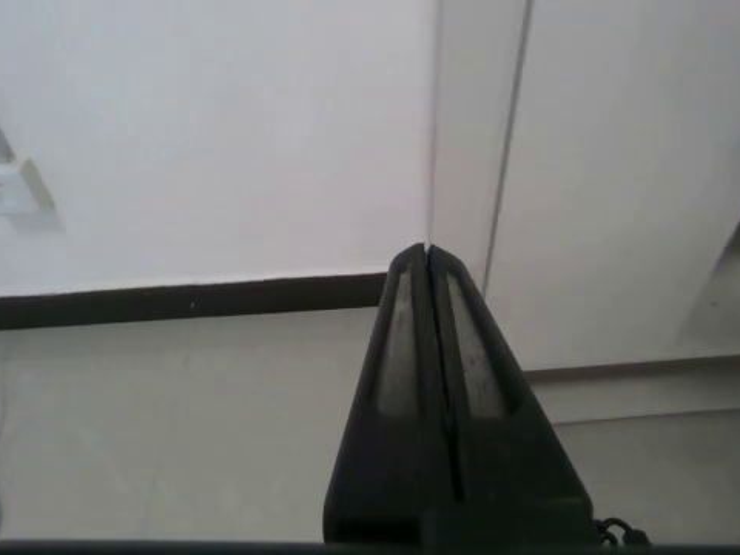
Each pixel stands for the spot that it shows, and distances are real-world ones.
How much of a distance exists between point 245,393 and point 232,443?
70mm

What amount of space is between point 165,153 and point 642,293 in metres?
0.558

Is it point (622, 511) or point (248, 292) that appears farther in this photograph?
point (248, 292)

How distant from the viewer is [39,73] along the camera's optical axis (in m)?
0.551

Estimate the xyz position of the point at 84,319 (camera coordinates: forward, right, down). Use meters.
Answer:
(0.747, -0.421, 0.062)

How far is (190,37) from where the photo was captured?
1.768ft

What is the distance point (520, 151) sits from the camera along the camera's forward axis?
36.5cm

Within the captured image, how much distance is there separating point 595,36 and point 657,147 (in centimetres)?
11.1

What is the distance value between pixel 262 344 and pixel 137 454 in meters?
0.212

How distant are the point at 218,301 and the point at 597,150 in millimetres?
559

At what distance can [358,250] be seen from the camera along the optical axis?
2.371 ft

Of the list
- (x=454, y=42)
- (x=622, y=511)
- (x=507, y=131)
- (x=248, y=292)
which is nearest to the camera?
(x=507, y=131)

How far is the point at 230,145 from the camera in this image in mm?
614

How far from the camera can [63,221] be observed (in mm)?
660

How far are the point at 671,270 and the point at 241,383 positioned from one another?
542 millimetres

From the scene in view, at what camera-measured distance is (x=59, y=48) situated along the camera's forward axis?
0.537 metres

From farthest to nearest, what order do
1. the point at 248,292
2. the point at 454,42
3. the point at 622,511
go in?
1. the point at 248,292
2. the point at 622,511
3. the point at 454,42

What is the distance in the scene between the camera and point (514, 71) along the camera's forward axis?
32.6 cm

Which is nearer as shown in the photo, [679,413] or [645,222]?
[645,222]

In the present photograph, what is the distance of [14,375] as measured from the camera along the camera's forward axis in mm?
717

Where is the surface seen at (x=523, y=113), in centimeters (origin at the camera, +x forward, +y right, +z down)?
(34.5, 10.6, -11.4)

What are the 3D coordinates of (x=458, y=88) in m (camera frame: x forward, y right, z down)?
(0.471, 0.083, -0.178)

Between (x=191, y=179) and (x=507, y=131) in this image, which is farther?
(x=191, y=179)
